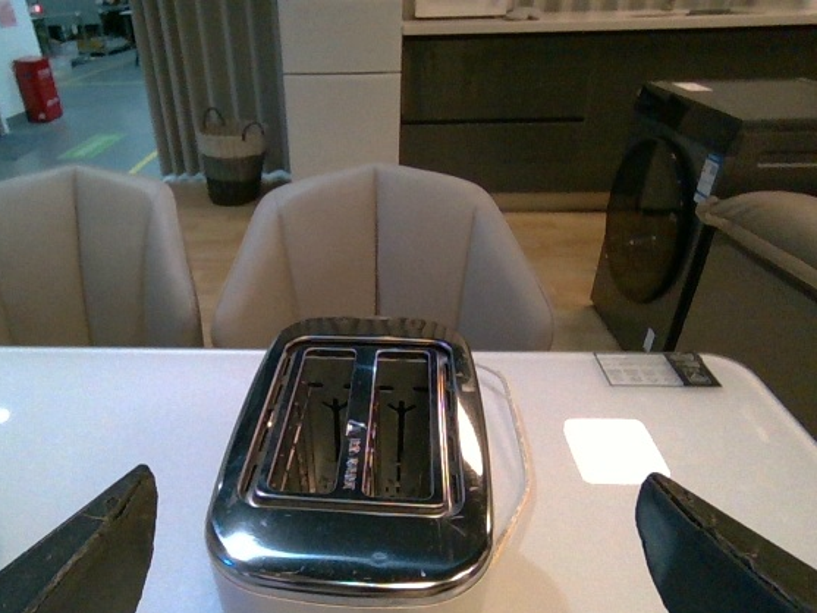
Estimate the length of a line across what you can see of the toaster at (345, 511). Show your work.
Physical size ~ 14.9 cm
Endpoints: (209, 511), (495, 511)
Size in pixels = 495 - 209 = 286 px
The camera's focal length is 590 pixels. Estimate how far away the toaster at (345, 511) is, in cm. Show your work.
Distance from the camera = focal length * physical size / size in pixels = 590 * 14.9 / 286 = 30.7 cm
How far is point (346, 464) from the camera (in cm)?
33.0
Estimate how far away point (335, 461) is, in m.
0.487
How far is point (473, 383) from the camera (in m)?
0.396
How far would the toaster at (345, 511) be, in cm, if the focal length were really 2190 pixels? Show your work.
Distance from the camera = focal length * physical size / size in pixels = 2190 * 14.9 / 286 = 114.1 cm
